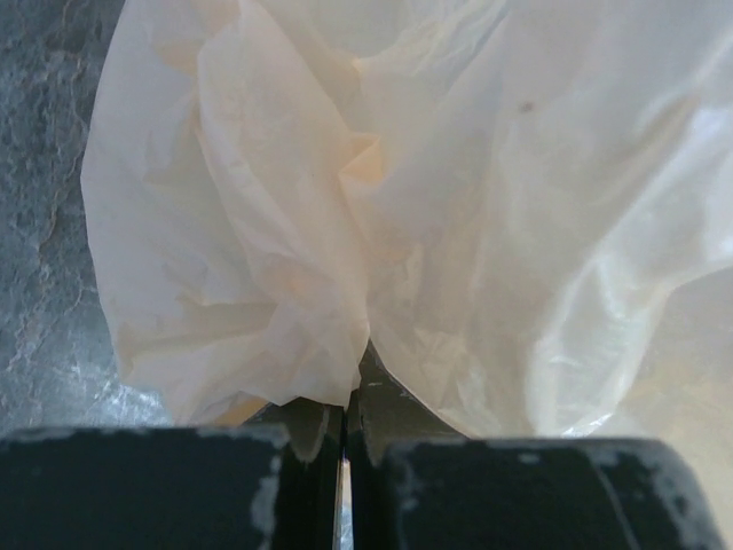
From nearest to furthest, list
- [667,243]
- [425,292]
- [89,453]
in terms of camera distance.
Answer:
[89,453] < [425,292] < [667,243]

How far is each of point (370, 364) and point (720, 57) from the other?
200mm

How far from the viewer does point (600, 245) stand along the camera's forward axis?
19.7 centimetres

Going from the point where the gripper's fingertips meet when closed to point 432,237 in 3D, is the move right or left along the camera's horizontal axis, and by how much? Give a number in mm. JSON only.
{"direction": "right", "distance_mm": 30}

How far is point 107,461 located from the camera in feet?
0.10

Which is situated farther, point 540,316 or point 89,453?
point 540,316

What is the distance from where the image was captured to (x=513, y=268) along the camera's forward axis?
19.1cm

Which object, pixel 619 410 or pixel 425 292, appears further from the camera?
pixel 619 410

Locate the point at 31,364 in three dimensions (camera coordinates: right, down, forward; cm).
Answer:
(-11.2, 3.0, 16.1)

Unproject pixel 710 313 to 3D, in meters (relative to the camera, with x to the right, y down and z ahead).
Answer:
(0.154, 0.017, 0.224)

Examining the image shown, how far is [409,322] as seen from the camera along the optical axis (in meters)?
0.18

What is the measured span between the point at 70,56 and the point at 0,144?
0.03 m

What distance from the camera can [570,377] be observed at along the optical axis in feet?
0.66

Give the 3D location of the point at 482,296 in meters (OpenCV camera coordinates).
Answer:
(0.044, 0.008, 0.190)

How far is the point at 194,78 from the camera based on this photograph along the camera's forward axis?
150 millimetres

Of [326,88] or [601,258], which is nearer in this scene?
[326,88]

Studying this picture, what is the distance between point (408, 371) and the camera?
7.05 inches

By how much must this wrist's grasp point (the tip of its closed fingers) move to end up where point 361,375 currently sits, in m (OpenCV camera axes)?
(0.005, 0.002, -0.045)

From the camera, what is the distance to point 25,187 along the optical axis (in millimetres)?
150

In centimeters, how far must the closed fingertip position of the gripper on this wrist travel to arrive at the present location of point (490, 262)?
7.1

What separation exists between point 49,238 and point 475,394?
0.16 meters

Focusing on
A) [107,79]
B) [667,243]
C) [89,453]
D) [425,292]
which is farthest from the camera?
[667,243]

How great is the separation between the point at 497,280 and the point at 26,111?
167 millimetres

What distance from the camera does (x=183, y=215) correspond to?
14.9 cm

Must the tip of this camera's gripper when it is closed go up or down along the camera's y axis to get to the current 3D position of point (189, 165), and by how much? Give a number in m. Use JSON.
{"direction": "up", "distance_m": 0.052}

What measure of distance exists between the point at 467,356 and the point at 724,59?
0.521ft

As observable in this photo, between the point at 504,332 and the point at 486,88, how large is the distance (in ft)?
0.30
